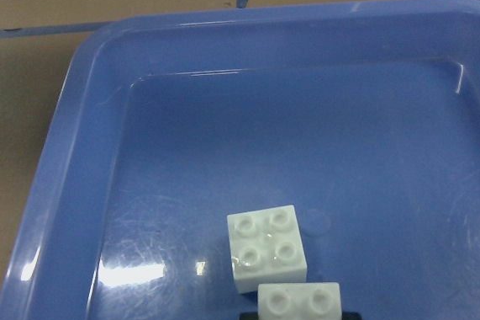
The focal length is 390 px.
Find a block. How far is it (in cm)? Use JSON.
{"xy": [266, 246], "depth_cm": 17.1}
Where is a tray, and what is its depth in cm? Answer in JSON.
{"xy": [383, 116], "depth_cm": 23.2}
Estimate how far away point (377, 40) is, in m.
0.246
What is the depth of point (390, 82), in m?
0.246
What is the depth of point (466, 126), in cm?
22.5
